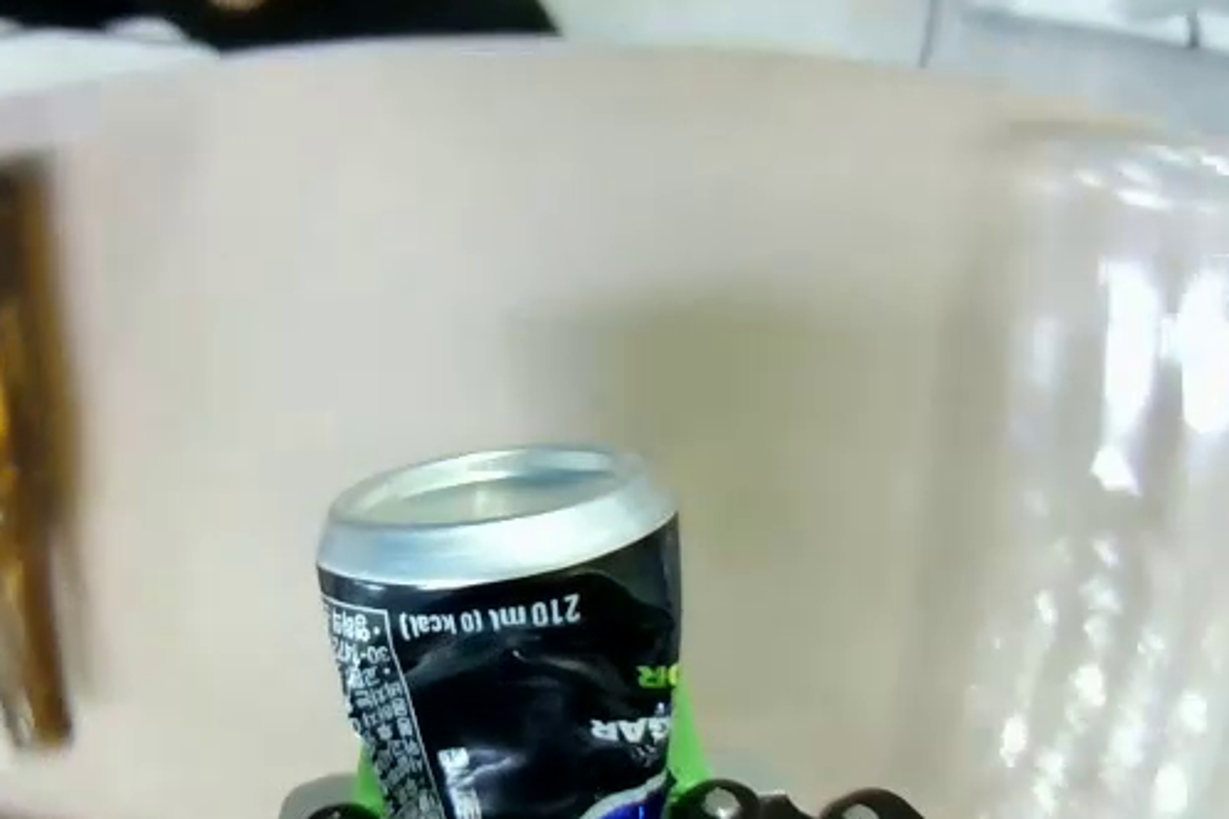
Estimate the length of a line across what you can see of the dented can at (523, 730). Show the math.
Real size ≈ 4.0 cm
Edge pixels: (362, 748), (674, 714)
Apparent size = √((674 - 362)² + (748 - 714)²) = 314 px
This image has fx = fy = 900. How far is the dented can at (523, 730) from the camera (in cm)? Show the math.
Distance from the camera = focal length · real size / apparent size = 900 · 4.0 / 314 = 11.5 cm
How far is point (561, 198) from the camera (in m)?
0.22
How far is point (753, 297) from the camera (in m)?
0.22
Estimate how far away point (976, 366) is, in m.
0.21
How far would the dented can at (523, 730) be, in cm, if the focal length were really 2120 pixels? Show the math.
Distance from the camera = focal length · real size / apparent size = 2120 · 4.0 / 314 = 27.0 cm
